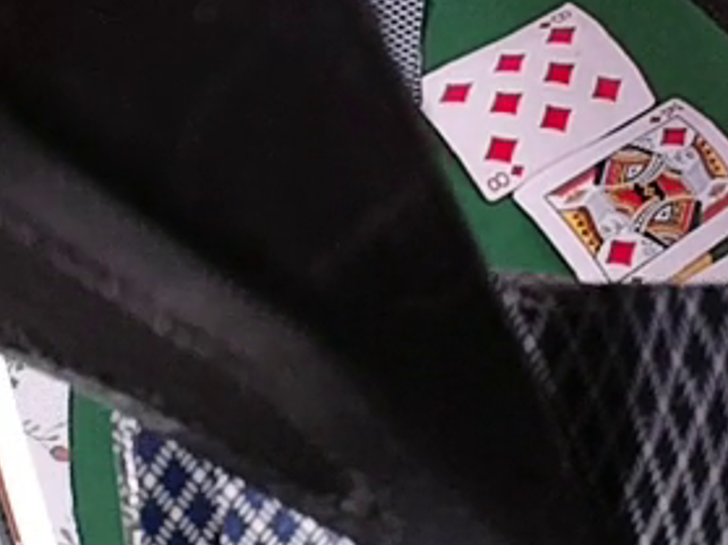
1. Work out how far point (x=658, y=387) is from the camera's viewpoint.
Maybe 6 cm.
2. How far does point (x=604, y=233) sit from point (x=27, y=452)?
roughly 22 cm
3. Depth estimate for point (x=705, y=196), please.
It's roughly 32 cm from the lens.
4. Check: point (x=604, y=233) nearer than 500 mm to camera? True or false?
true
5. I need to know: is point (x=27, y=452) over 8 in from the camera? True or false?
true
